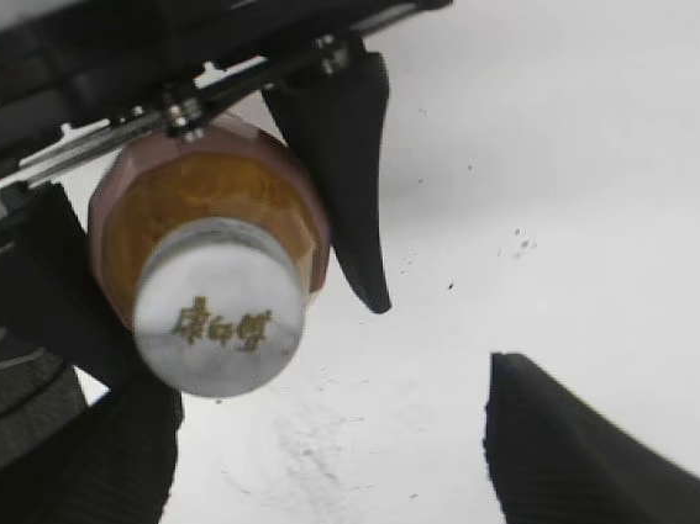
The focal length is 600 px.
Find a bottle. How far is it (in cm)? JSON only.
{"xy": [209, 227], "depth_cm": 10.8}
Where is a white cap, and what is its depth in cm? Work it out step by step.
Position in the image: (220, 307)
Edges: (205, 396), (235, 220)
Apparent size = √((235 - 205)² + (396 - 220)²) = 179 px
Physical size ≈ 3.2 cm
Depth = focal length · physical size / apparent size = 600 · 3.2 / 179 = 10.7 cm
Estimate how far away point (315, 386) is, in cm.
34.9
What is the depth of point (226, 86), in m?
0.127
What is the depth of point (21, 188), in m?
0.138
